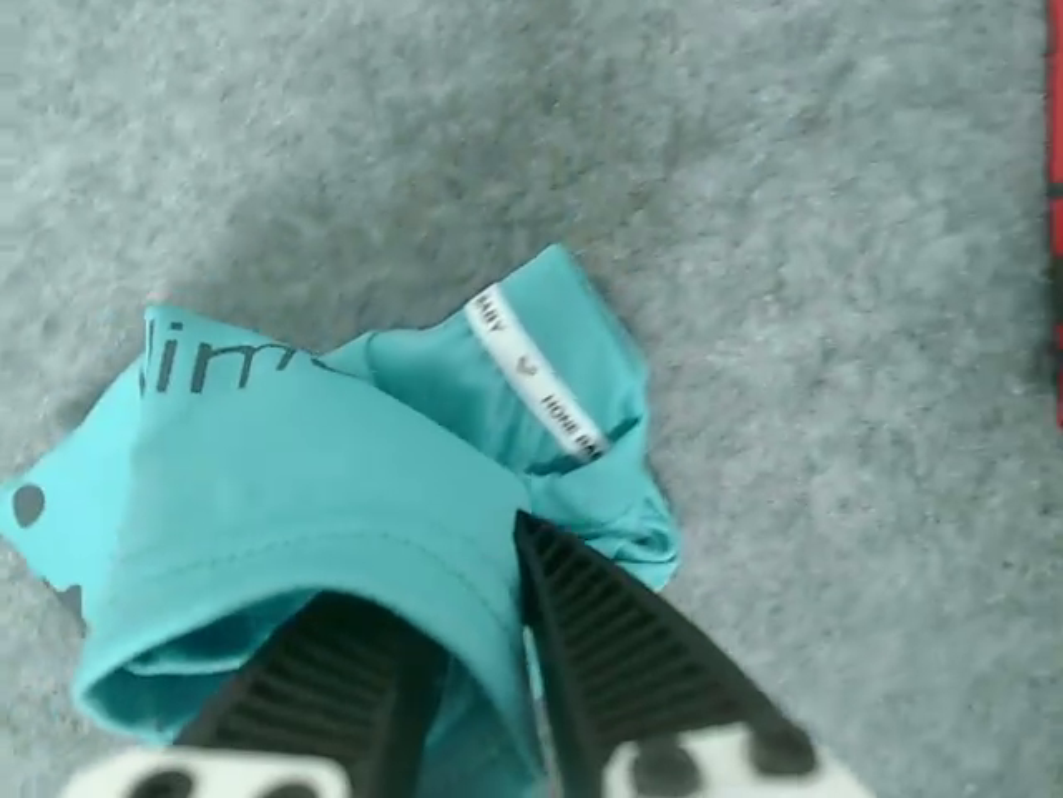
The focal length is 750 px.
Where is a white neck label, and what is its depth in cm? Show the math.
Location: (507, 341)
Opposite edges: (475, 295), (592, 459)
Size in pixels = sqrt((592 - 475)**2 + (459 - 295)**2) = 201 px
Actual size ~ 5.1 cm
Depth = focal length * actual size / size in pixels = 750 * 5.1 / 201 = 19.0 cm
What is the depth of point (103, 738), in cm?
22.0
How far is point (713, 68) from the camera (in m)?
0.213
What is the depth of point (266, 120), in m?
0.210
